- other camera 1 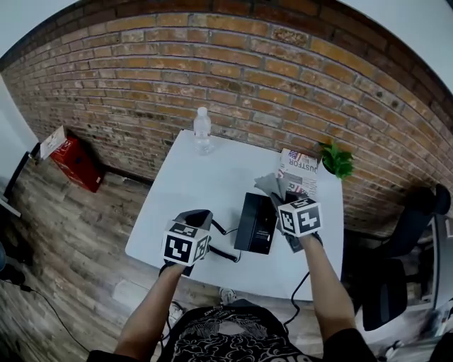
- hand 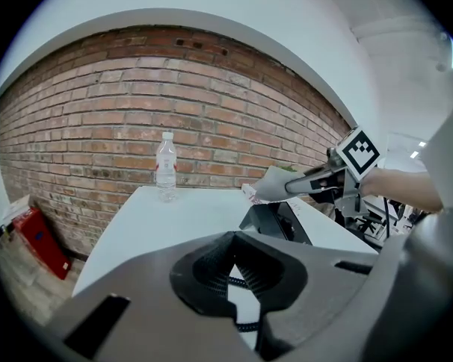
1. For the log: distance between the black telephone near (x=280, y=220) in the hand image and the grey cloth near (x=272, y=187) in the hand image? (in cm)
8.0 cm
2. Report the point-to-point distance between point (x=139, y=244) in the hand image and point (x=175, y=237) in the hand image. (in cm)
8.3 cm
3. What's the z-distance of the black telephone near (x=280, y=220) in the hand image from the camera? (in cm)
23.3 cm
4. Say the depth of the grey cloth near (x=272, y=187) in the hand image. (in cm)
25.5 cm
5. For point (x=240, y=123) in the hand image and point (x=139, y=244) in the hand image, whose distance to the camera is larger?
Point (x=240, y=123) in the hand image
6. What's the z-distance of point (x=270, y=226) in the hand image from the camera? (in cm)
21.7 cm
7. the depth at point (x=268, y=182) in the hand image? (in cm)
25.9 cm
